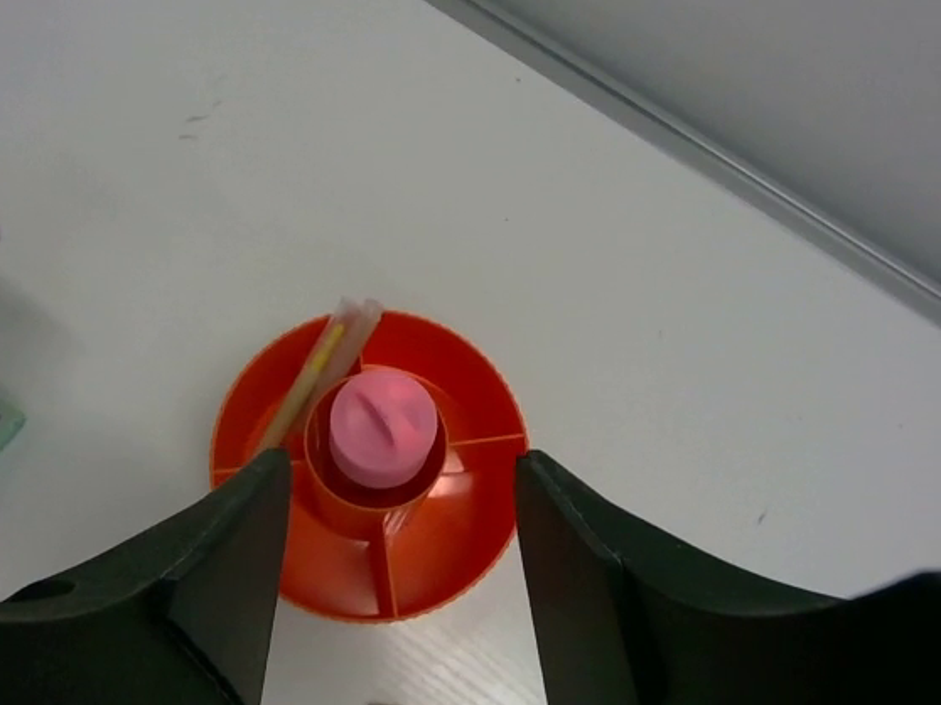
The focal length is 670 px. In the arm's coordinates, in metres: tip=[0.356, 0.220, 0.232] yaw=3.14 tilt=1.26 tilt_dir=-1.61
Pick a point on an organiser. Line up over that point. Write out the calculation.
Organiser: pixel (408, 587)
Spot straight below the gripper: (366, 561)
Error right in the picture ≈ 0.019 m
Error up in the picture ≈ -0.013 m
Picture right, in the arm's axes = (cos(yaw), sin(yaw)) = (cos(3.14), sin(3.14)) = (-1.000, 0.002)
Picture up, in the arm's axes = (-sin(yaw), cos(yaw)) = (-0.002, -1.000)
Move = error right × picture right + error up × picture up = 0.019 × (-1.000, 0.002) + (-0.013) × (-0.002, -1.000) = (-0.019, 0.013) m
Goal = tip + move = (0.356, 0.220) + (-0.019, 0.013) = (0.337, 0.233) m
Length of the move = √((-0.019)² + 0.013²) = 0.023 m
Lined up before moving (within 0.02 m)? 0.023 ≥ 0.02, so no
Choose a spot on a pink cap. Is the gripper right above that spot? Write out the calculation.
Pink cap: pixel (387, 432)
Spot straight below the gripper: (366, 561)
Error right in the picture ≈ 0.004 m
Error up in the picture ≈ 0.036 m
Picture right, in the arm's axes = (cos(yaw), sin(yaw)) = (cos(3.14), sin(3.14)) = (-1.000, 0.002)
Picture up, in the arm's axes = (-sin(yaw), cos(yaw)) = (-0.002, -1.000)
Move = error right × picture right + error up × picture up = 0.004 × (-1.000, 0.002) + 0.036 × (-0.002, -1.000) = (-0.004, -0.036) m
Goal = tip + move = (0.356, 0.220) + (-0.004, -0.036) = (0.352, 0.184) m
Length of the move = √((-0.004)² + (-0.036)²) = 0.036 m
Lined up (within 0.02 m)? 0.036 ≥ 0.02, so no
